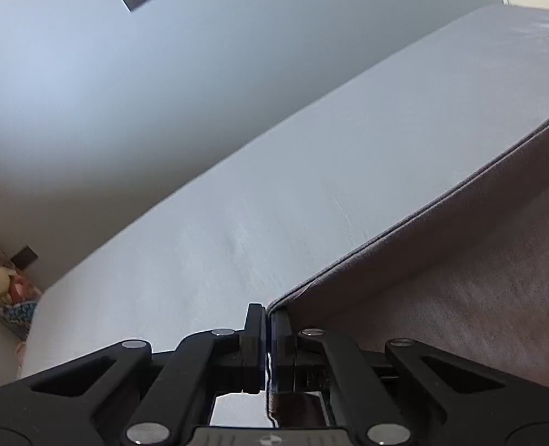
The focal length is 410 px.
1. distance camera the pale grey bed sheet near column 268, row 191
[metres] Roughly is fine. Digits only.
0.85
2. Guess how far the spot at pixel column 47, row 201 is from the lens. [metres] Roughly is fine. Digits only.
1.71
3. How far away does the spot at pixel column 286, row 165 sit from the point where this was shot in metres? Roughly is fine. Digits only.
0.90
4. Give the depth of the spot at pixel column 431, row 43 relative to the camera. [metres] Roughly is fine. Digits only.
1.02
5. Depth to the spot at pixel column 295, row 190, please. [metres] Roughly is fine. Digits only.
0.80
